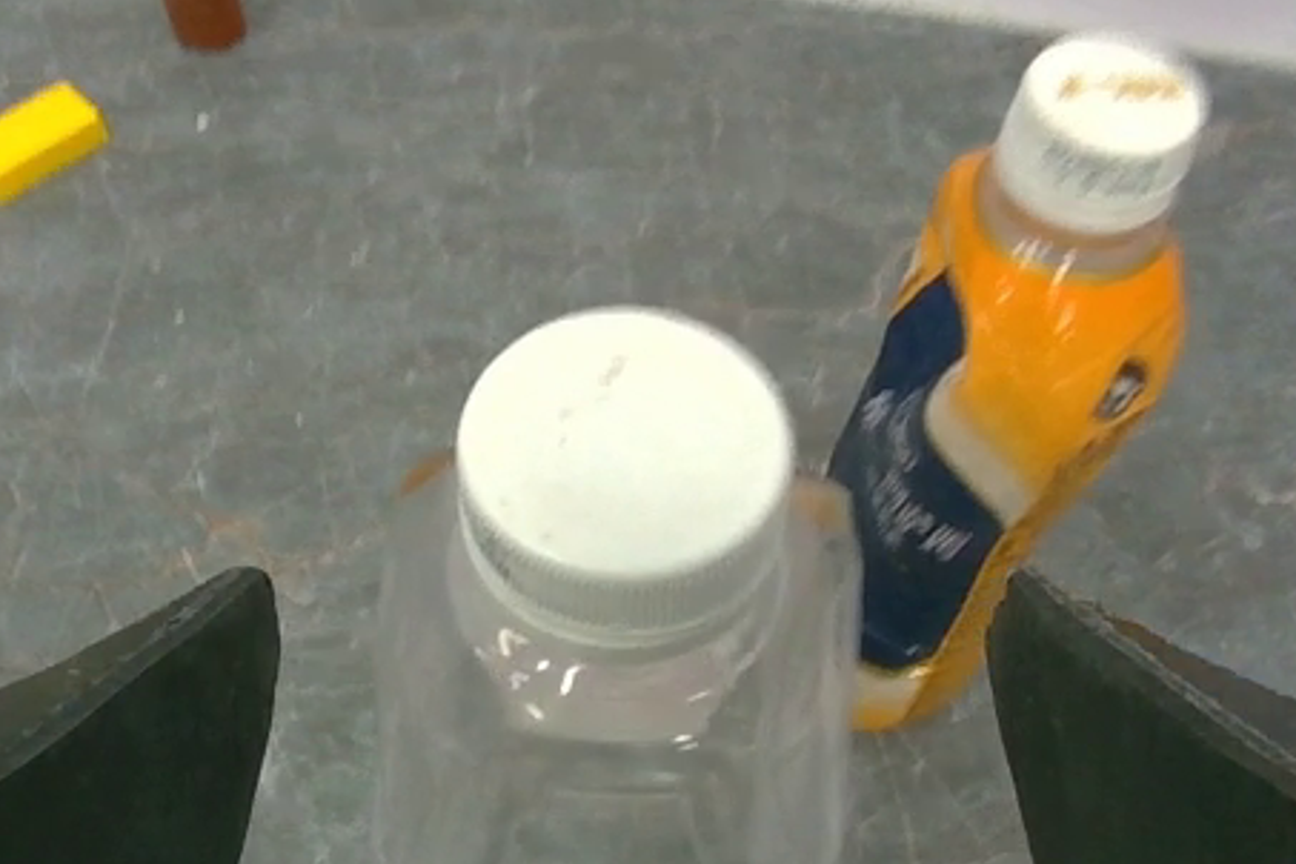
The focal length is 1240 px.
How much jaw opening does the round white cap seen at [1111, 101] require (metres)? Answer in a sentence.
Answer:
From the image, the width of the round white cap seen at [1111, 101] is estimated at 0.030 metres.
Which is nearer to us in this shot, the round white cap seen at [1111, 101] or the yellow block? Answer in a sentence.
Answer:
The round white cap seen at [1111, 101] and the yellow block differ in depth, and the closer of them is the round white cap.
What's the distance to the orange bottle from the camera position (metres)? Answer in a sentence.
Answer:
The orange bottle sits 0.217 metres from the camera.
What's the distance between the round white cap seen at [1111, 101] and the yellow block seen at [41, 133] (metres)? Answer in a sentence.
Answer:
In the real scene, the round white cap seen at [1111, 101] and the yellow block seen at [41, 133] are separated by 0.399 metres, point to point.
